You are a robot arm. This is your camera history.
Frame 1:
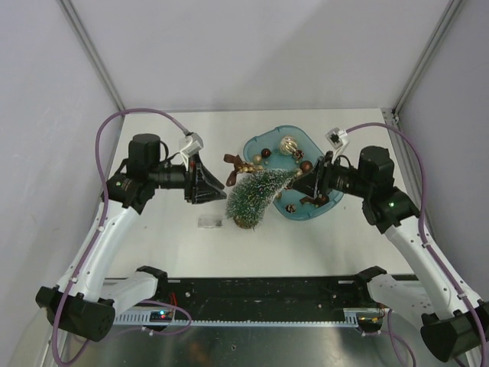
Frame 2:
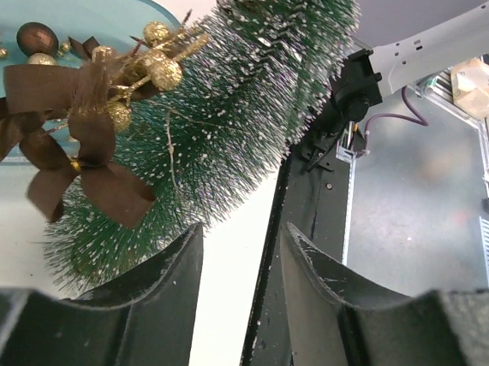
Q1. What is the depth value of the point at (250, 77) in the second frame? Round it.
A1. roughly 0.18 m

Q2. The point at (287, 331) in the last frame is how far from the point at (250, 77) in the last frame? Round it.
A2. roughly 0.37 m

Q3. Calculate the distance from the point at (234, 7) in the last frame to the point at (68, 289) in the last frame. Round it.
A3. roughly 0.34 m

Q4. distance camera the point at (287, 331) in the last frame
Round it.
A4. roughly 0.44 m

